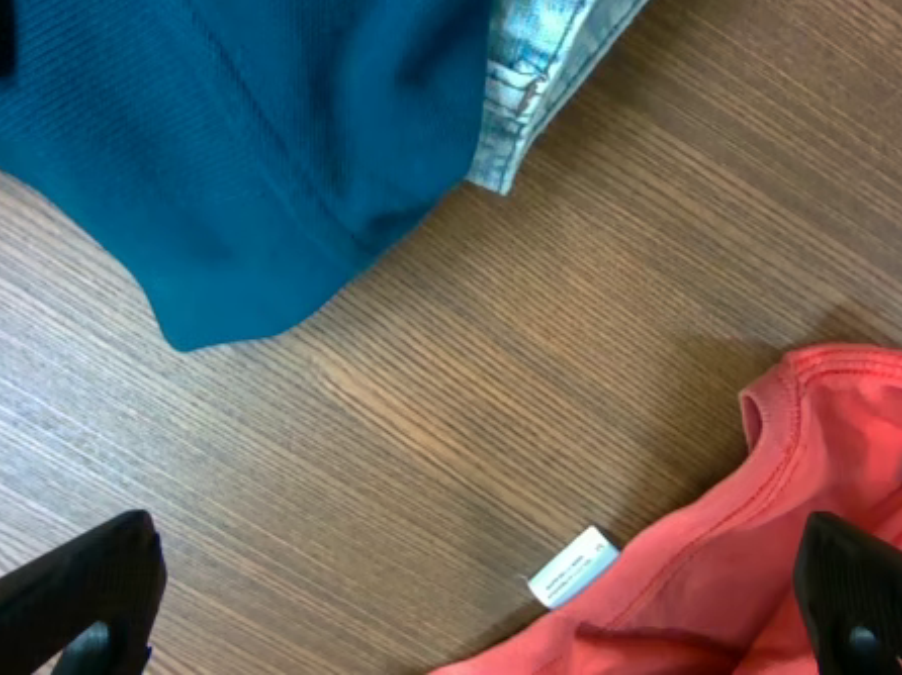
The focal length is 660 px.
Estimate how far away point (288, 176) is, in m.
0.14
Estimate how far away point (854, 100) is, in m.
0.21
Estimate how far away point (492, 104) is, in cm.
15.2
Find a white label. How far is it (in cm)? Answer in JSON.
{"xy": [569, 568], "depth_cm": 23.7}
